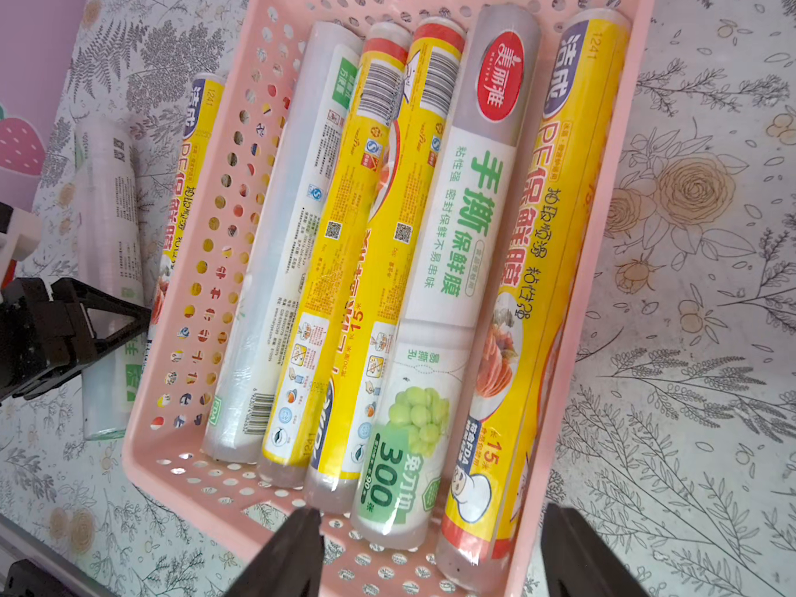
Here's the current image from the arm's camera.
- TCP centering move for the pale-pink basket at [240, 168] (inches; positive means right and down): [-5.5, -1.9]
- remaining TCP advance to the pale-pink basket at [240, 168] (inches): 9.4
